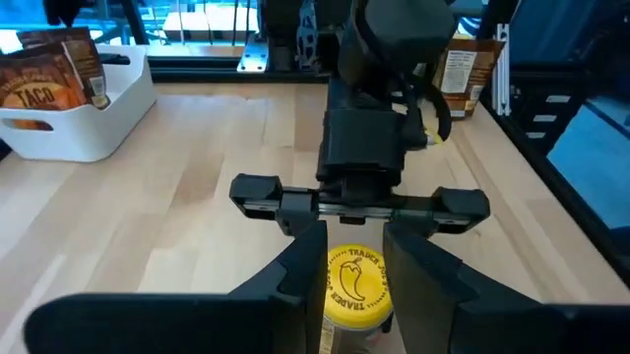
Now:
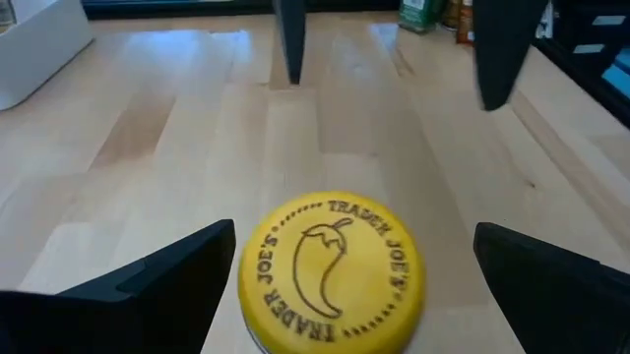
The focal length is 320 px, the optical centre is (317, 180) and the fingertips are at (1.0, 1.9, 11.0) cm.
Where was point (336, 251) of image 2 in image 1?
[357, 273]
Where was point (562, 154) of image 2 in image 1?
[504, 213]
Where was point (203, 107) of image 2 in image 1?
[245, 164]
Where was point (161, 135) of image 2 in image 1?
[217, 185]
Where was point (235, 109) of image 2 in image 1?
[269, 167]
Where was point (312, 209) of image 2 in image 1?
[342, 255]
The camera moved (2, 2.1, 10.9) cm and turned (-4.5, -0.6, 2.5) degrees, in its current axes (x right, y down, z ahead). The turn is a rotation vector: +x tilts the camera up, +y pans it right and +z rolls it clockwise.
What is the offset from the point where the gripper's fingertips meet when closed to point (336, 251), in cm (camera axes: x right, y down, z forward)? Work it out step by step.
In image 1: (357, 273)
Lens distortion: small, but the parallax is too slight for a reliable depth
Estimated depth ≈ 8.0 cm
Right of the camera = (x - centre x) · depth / focal length = (336 - 317) · 8.0 / 320 = 0.5 cm
Down from the camera = (y - centre y) · depth / focal length = (251 - 180) · 8.0 / 320 = 1.8 cm
From the fingertips = (right, down, depth) - fingertips = (0.5, 1.8, 8.0) - (1.0, 1.9, 11.0) = (-0.5, -0.1, -3.0) cm
Between the fingers? maybe
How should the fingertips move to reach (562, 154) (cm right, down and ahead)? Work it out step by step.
In image 1: (504, 213)
Lens distortion: small
Without the rotation = (504, 213) rotated by (4.5, 0.6, -2.5) degrees = (508, 180)
Shift in x = 508 - 562 = -54 px
Pixels from centre = 508 - 317 = 191 px
Depth = (focal length · move right - pixels from centre · move ahead) / shift = (320 · 2 - 191 · 10.9) / (-54) = (640 - 2081.9) / (-54) = -1441.9 / (-54) = 26.7 cm
Right of the camera ≈ 20.7 cm
Down from the camera ≈ -2.1 cm
From the fingertips = (right, down, depth) - fingertips = (20.7, -2.1, 26.7) - (1.0, 1.9, 11.0) = (19.7, -4.0, 15.7) cm
Between the fingers? no
